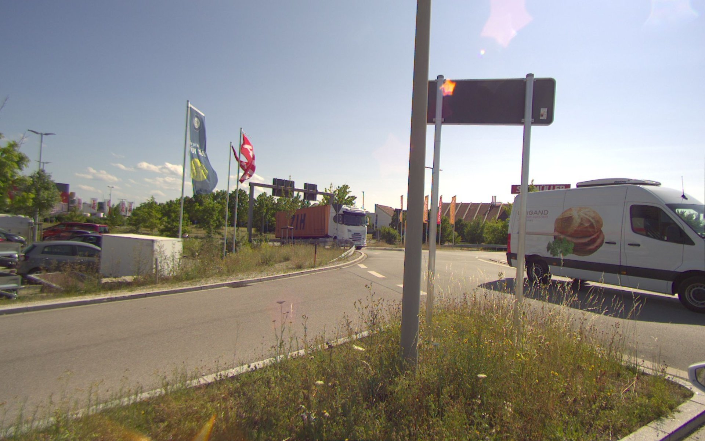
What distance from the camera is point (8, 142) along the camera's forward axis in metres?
7.73

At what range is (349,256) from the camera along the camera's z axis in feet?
54.0

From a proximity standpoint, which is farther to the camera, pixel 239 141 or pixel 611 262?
pixel 239 141

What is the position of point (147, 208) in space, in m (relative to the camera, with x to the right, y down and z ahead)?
(-25.86, -1.69, 44.95)

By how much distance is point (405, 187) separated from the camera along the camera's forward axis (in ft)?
10.2

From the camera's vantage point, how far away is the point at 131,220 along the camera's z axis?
172 feet

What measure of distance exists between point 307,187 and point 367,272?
1429 inches

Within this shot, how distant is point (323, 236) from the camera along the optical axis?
2981 centimetres

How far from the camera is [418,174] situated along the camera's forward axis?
3.14 meters

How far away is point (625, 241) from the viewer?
320 inches

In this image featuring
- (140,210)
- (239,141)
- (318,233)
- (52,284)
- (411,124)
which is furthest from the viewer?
(140,210)

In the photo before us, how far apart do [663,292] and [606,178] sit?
2.89m

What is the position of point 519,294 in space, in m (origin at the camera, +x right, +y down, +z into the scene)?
(3.62, 1.50, 7.96)

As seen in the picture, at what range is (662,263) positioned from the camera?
7434mm

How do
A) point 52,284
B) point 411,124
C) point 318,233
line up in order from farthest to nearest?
point 318,233 > point 52,284 > point 411,124

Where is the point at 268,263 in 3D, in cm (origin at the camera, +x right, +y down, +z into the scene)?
(-338, 150, 1406)

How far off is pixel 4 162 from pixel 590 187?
13428 mm

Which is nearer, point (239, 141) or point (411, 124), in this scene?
point (411, 124)

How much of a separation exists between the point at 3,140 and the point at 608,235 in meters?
13.8

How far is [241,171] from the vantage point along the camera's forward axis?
68.5 feet

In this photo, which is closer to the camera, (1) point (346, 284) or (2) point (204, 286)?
(2) point (204, 286)

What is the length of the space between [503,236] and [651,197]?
13.0 ft

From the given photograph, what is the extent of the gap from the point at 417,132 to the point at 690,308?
747 cm
